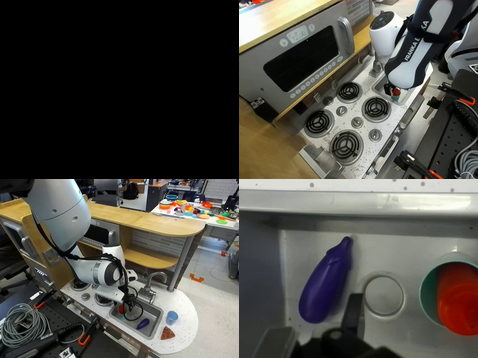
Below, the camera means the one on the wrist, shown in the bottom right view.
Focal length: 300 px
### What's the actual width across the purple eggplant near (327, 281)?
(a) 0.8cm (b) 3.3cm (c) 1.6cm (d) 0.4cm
b

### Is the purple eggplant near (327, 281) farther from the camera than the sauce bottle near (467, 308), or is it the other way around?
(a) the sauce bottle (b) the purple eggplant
b

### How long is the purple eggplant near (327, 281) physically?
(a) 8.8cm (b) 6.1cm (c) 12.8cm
a

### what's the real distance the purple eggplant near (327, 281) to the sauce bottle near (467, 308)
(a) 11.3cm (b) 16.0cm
b

